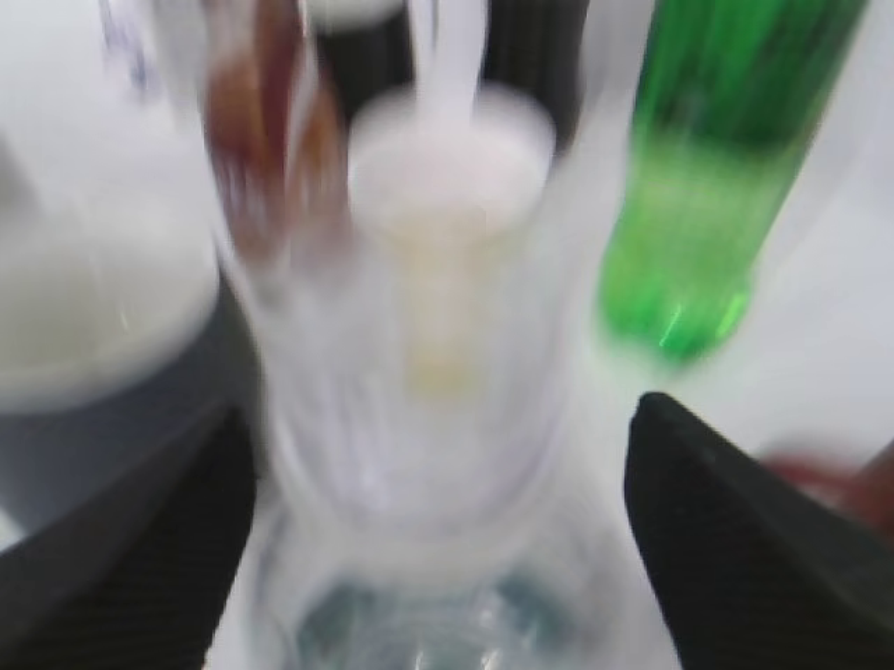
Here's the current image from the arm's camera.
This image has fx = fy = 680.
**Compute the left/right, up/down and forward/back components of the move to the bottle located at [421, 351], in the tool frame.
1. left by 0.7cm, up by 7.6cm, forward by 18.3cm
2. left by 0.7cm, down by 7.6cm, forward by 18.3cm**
2

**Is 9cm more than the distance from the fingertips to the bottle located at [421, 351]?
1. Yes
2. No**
2

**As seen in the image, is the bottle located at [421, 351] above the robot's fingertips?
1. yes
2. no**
1

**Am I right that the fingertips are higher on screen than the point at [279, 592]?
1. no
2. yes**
2

